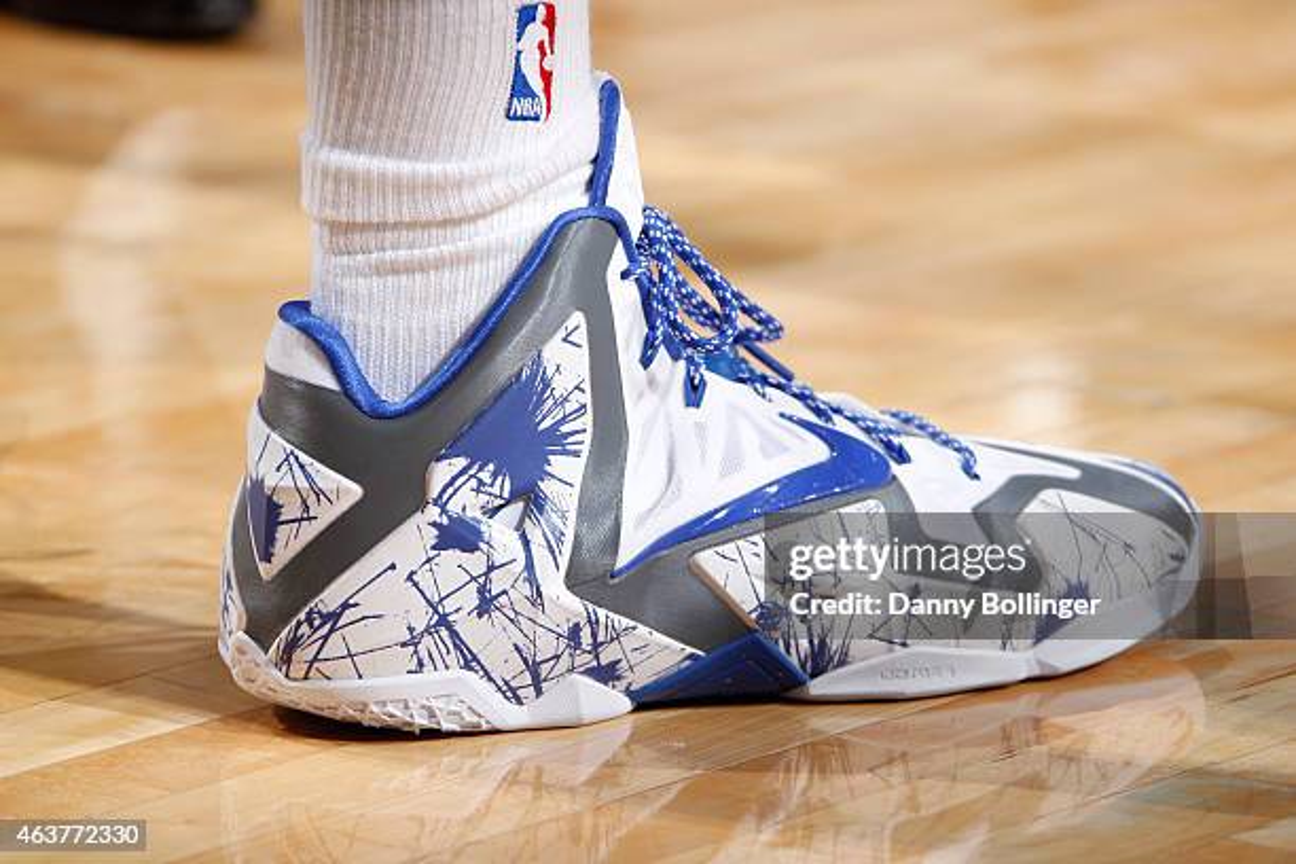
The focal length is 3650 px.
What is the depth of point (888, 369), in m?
1.66
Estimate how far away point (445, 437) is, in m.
1.17
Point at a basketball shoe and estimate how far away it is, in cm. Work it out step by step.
Pixel: (653, 513)
Endpoints: (238, 496), (1195, 538)
Size in the image = sqrt((1195 - 238)^2 + (538 - 496)^2) = 958 px
Actual size: about 31.6 cm
Depth = focal length * actual size / size in the image = 3650 * 31.6 / 958 = 120.4 cm
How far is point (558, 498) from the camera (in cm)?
118.7
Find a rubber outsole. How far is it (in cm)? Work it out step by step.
Pixel: (610, 704)
Endpoints: (255, 695), (1186, 602)
Size in the image = sqrt((1186 - 255)^2 + (695 - 602)^2) = 936 px
Actual size: about 30.9 cm
Depth = focal length * actual size / size in the image = 3650 * 30.9 / 936 = 120.5 cm
